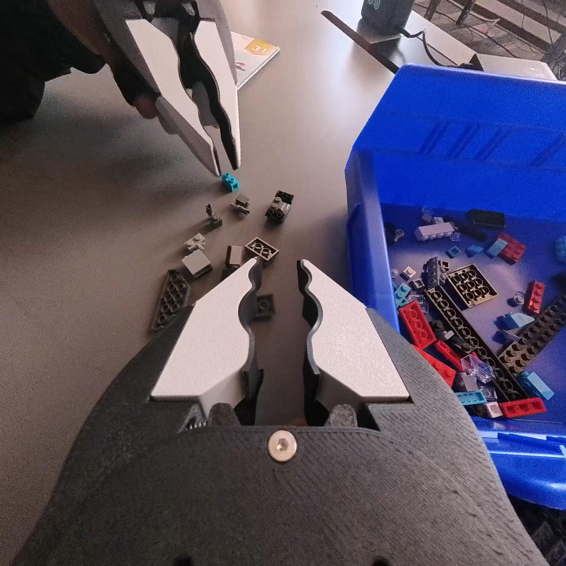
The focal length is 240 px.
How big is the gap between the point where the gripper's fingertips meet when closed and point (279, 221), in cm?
7.6

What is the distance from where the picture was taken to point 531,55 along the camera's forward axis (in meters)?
2.218

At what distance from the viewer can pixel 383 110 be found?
0.168m

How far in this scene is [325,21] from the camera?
39.4 cm

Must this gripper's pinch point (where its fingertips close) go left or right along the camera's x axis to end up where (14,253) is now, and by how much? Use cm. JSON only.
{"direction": "left", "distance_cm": 20.9}

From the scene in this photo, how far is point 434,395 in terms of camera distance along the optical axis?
6.5cm

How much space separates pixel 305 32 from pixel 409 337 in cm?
48.0

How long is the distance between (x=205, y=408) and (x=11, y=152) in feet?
1.093

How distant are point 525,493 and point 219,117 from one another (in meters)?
0.278

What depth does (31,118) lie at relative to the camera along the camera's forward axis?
9.97 inches

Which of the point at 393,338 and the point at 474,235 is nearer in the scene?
the point at 393,338

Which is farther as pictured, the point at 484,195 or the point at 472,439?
the point at 484,195

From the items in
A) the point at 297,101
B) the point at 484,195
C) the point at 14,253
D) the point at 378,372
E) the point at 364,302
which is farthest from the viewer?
the point at 297,101

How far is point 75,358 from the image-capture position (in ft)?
0.520

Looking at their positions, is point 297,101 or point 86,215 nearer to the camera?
point 86,215

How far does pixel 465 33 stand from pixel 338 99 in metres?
3.466

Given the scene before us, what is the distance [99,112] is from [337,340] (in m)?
0.353

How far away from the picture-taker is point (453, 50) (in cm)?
38.2

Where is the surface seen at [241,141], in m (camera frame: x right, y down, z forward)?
(-0.045, -0.155, 0.260)

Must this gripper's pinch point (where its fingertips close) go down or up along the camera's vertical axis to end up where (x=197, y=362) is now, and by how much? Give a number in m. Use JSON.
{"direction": "down", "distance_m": 0.039}

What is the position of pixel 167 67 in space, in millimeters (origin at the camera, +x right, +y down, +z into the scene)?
(-82, -154, 169)

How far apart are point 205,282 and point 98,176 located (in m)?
0.156

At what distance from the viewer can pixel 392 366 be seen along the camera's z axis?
73 millimetres

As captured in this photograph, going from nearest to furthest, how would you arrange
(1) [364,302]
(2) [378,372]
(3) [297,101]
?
(2) [378,372]
(1) [364,302]
(3) [297,101]

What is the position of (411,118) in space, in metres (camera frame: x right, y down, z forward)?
(0.093, -0.119, 0.172)

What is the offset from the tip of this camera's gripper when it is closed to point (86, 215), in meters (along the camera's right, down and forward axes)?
(-0.169, -0.043, 0.053)

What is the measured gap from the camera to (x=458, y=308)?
182 mm
